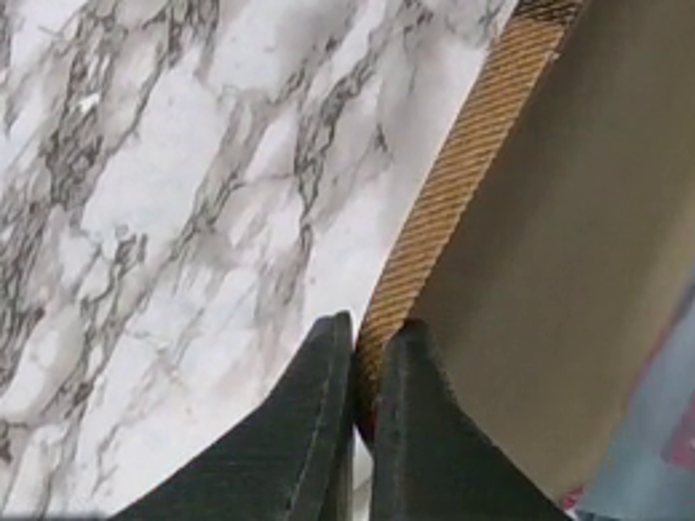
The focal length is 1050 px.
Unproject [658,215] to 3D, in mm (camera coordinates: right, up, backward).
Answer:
(47, 7, -156)

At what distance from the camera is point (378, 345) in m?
0.133

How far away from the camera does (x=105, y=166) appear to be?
0.322 m

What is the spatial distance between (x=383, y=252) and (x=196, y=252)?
60 mm

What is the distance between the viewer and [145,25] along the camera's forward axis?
33.1 cm

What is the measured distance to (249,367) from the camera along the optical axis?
10.75 inches

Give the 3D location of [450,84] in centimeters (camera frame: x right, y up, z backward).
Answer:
(2.6, 4.5, -26.4)

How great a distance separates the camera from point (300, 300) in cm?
27.1

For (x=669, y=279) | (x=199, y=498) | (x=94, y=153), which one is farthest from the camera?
(x=94, y=153)

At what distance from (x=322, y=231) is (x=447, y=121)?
0.043m

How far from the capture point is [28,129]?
13.65 inches

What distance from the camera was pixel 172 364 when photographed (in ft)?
0.943

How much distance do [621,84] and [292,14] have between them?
17.1cm

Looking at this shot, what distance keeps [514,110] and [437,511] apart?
0.219 feet

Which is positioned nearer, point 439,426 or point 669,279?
point 439,426

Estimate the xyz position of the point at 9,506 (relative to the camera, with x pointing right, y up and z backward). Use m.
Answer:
(-0.095, -0.069, -0.305)

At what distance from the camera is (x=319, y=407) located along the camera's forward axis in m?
0.108

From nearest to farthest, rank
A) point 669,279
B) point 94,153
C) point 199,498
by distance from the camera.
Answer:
point 199,498, point 669,279, point 94,153

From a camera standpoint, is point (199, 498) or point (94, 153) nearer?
point (199, 498)

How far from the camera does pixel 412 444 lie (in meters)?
0.097

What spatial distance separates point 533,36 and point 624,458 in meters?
0.064

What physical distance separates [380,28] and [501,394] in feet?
0.505
